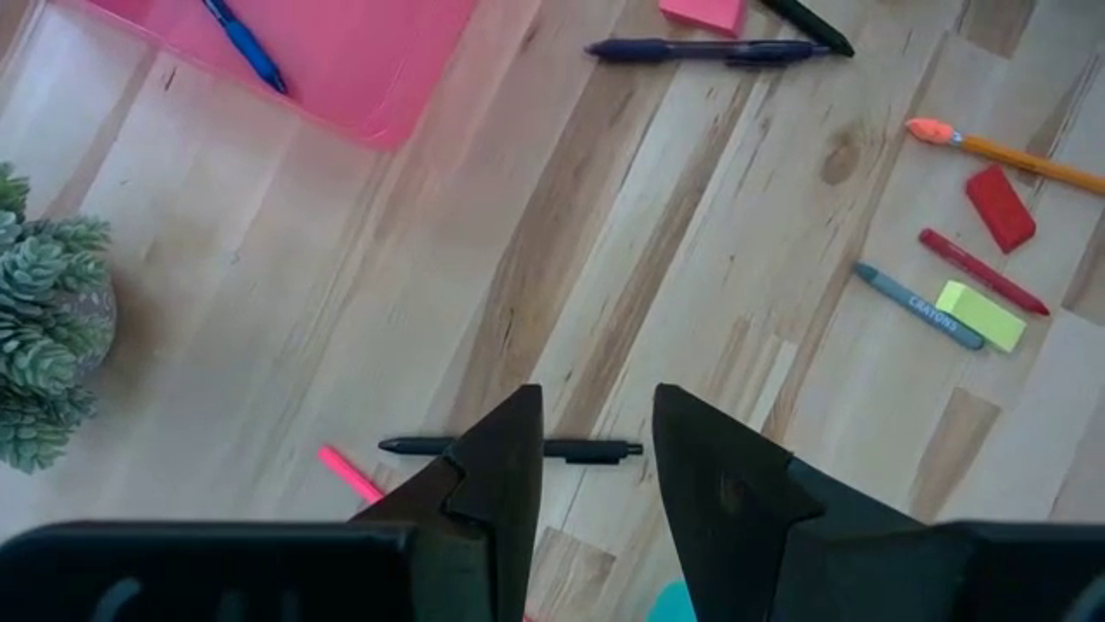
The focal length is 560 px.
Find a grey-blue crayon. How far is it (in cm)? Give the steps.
Position in the image: (915, 306)
Opposite edges: (855, 266), (982, 347)
Span in pixels = √((982 - 855)² + (347 - 266)²) = 151 px
True span ≈ 8.9 cm
Distance = focal length · true span / span in pixels = 560 · 8.9 / 151 = 33.0 cm
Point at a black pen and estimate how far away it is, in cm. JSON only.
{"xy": [587, 451], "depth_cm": 31.4}
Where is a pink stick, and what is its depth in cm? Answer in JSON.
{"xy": [347, 467], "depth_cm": 31.1}
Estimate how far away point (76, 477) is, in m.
0.306
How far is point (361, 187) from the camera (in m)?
0.316
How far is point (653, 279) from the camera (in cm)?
32.2
